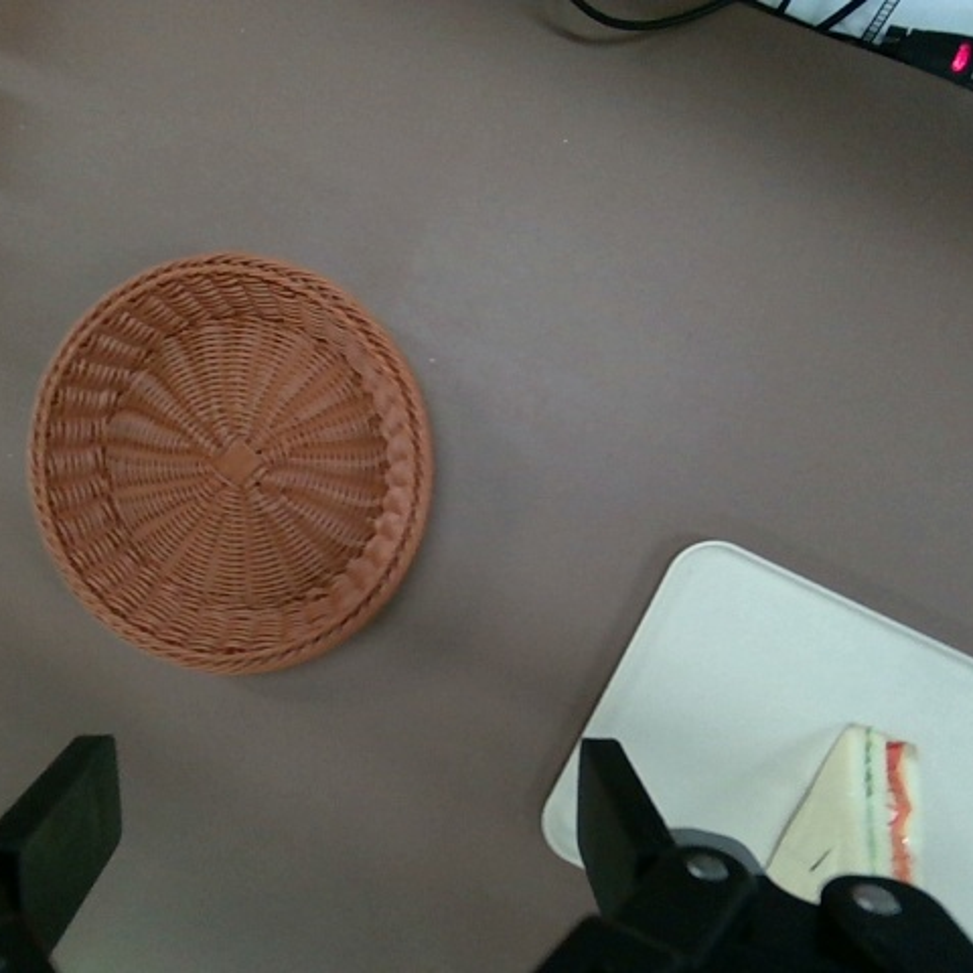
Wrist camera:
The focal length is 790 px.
Which direction, left or right, aligns the end effector with the reddish-brown wicker basket at (232, 463)? Reply in plain English.
Answer: For the reddish-brown wicker basket at (232, 463), it's left.
In the camera on the hand, the reddish-brown wicker basket at (232, 463) is how much up or down from the gripper center line? [cm] Reply in plain English.
Answer: Jog 0.7cm up.
How far in front of the tool tip does the reddish-brown wicker basket at (232, 463) sit along the gripper's pointing direction, ignoring sideways offset? [cm] Reply in plain English.
Answer: 43.2cm.
